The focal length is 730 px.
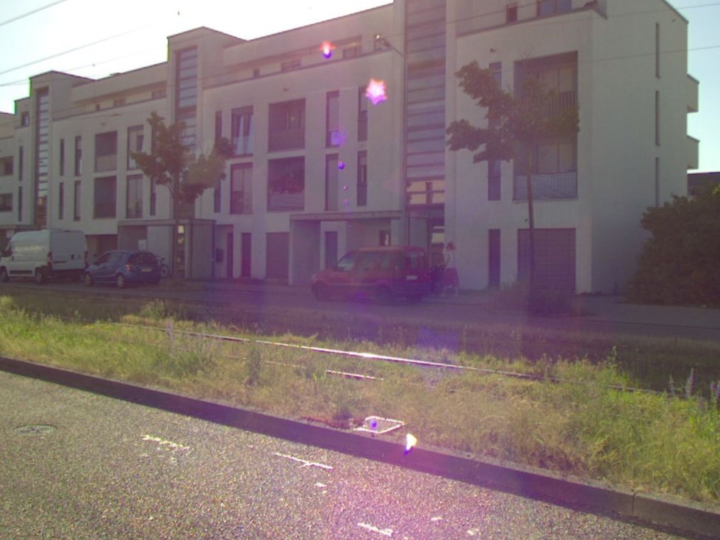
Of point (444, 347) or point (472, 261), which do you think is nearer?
point (444, 347)

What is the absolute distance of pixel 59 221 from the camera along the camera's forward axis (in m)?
47.7

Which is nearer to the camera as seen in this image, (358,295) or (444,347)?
(444,347)

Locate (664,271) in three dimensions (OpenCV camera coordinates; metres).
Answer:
(8.97, 0.03, 21.83)

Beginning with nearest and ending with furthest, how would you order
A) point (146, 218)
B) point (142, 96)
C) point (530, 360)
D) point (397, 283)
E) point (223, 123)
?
1. point (530, 360)
2. point (397, 283)
3. point (223, 123)
4. point (146, 218)
5. point (142, 96)

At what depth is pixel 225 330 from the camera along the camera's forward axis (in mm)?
13821

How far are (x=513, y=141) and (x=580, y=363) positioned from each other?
1006 centimetres

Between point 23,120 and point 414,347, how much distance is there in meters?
50.8

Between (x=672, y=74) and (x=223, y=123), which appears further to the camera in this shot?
(x=223, y=123)

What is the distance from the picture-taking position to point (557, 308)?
18649mm

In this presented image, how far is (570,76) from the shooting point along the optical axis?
2751 centimetres

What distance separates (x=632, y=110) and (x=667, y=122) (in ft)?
14.9

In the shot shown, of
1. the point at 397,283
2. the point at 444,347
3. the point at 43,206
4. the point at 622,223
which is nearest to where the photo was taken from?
the point at 444,347

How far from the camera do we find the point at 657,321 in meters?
17.7

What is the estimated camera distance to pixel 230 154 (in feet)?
98.8

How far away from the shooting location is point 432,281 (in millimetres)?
24144

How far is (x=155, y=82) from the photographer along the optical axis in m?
43.3

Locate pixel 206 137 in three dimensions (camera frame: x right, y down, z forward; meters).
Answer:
(-8.14, -6.84, 38.43)

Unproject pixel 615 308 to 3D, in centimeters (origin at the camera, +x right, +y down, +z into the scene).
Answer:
(703, 103, 2045)

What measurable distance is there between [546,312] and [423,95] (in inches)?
646

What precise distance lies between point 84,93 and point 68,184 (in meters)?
6.31

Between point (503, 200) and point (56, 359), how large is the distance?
69.9 feet

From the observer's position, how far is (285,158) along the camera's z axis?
1370 inches
